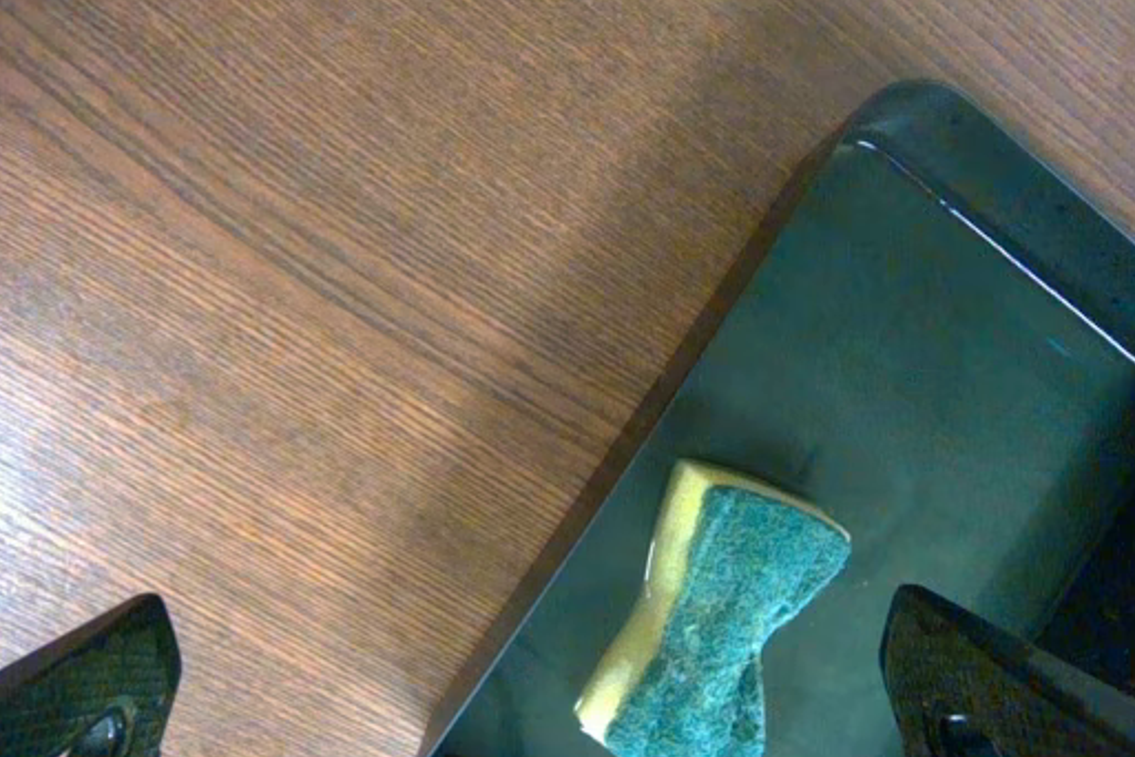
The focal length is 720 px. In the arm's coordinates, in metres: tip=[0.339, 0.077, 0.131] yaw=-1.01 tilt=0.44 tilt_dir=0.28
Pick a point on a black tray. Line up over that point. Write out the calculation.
Black tray: at (932, 355)
Going straight down, the gripper lands at: (477, 463)
Error right in the picture ≈ 0.161 m
Error up in the picture ≈ 0.036 m
Picture right, in the arm's axes = (cos(yaw), sin(yaw)) = (cos(-1.01), sin(-1.01)) = (0.532, -0.847)
Picture up, in the arm's axes = (-sin(yaw), cos(yaw)) = (0.847, 0.532)
Move = error right × picture right + error up × picture up = 0.161 × (0.532, -0.847) + 0.036 × (0.847, 0.532) = (0.116, -0.117) m
Target = tip + move = (0.339, 0.077) + (0.116, -0.117) = (0.455, -0.040) m
Length of the move = √(0.116² + (-0.117)²) = 0.165 m
Lined up already (within 0.02 m)? 0.165 ≥ 0.02, so no
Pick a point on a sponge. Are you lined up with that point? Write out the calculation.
Sponge: at (724, 627)
Going straight down, the gripper lands at: (477, 463)
Error right in the picture ≈ 0.075 m
Error up in the picture ≈ -0.047 m
Picture right, in the arm's axes = (cos(yaw), sin(yaw)) = (cos(-1.01), sin(-1.01)) = (0.532, -0.847)
Picture up, in the arm's axes = (-sin(yaw), cos(yaw)) = (0.847, 0.532)
Move = error right × picture right + error up × picture up = 0.075 × (0.532, -0.847) + (-0.047) × (0.847, 0.532) = (0.000, -0.089) m
Target = tip + move = (0.339, 0.077) + (0.000, -0.089) = (0.339, -0.012) m
Length of the move = √(0.000² + (-0.089)²) = 0.089 m
Lined up (within 0.02 m)? 0.089 ≥ 0.02, so no
